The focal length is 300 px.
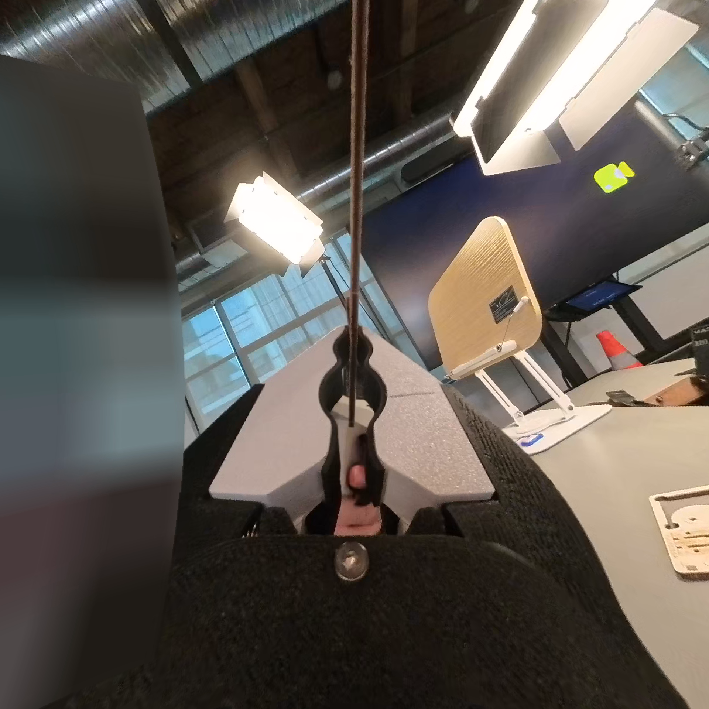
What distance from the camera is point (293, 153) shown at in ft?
9.07

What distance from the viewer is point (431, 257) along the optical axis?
5.352 feet

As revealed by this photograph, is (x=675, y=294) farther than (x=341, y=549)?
Yes

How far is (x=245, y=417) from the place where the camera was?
0.08 meters

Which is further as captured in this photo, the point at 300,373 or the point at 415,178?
the point at 415,178

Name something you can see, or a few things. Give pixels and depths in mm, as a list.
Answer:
- wooden book stand (483, 303): 558 mm
- sheet (357, 192): 98 mm

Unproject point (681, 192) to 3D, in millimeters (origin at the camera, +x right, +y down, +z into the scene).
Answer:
(1644, -811, 1494)

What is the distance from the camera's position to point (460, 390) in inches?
113.13

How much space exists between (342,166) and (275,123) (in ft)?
2.01

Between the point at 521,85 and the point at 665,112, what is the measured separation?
4787 mm

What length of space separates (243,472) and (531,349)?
9.411 ft

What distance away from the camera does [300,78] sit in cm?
240.1

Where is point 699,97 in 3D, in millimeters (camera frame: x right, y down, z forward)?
(3680, -2740, 3169)

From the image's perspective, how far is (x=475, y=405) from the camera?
2842 mm

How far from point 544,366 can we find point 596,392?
2.22 m

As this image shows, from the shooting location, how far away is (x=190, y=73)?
58.69 inches

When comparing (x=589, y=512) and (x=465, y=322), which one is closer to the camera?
(x=589, y=512)

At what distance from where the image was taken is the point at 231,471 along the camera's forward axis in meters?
0.07
